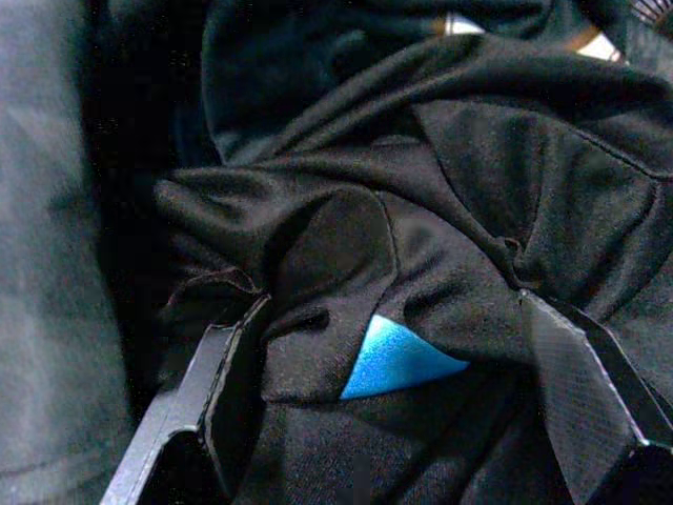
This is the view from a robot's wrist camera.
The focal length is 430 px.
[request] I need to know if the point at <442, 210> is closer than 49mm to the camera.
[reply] No.
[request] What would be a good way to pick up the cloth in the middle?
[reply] Pinch a raised fold and lift gently.
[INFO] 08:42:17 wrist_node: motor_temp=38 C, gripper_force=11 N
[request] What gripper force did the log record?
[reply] The log recorded a gripper force of 11 N.
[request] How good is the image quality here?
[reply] It's dim and rather grainy, with deep shadows and soft detail.
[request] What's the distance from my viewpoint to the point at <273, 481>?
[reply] Roughly 82mm.
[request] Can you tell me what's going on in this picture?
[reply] Two gripper fingers reach toward a crumpled heap of dark fabric, with a small patch of bright blue showing among the folds.
